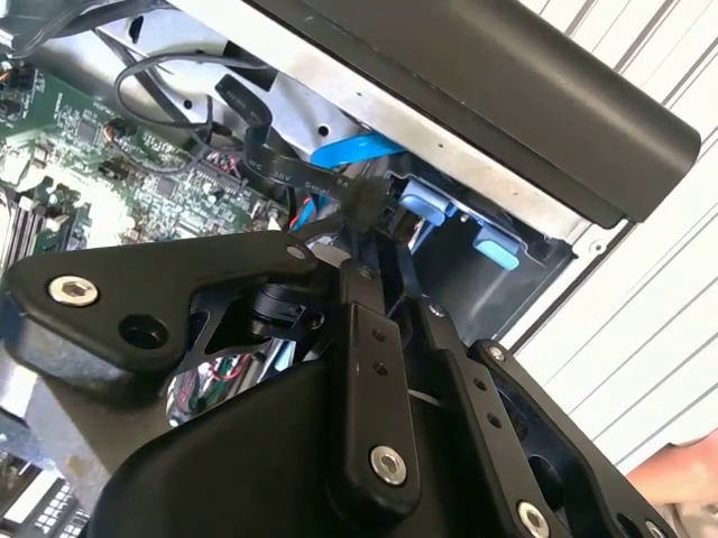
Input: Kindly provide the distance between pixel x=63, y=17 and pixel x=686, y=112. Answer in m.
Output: Approx. 0.329 m
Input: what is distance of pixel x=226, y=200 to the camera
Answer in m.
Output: Approx. 0.304 m
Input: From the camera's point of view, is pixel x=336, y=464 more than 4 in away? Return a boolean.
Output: False
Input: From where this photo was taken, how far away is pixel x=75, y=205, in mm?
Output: Approx. 314 mm
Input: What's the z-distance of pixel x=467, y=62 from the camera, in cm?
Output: Approx. 12.2 cm
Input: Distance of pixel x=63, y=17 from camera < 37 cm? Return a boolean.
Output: True
